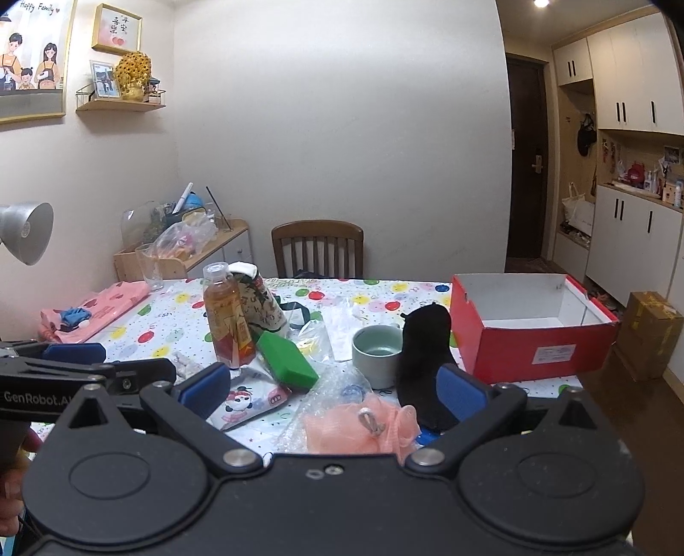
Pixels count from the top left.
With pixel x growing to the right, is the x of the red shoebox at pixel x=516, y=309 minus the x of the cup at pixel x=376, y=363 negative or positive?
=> Positive.
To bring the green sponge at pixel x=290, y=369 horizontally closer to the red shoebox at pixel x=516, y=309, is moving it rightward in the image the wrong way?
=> No.
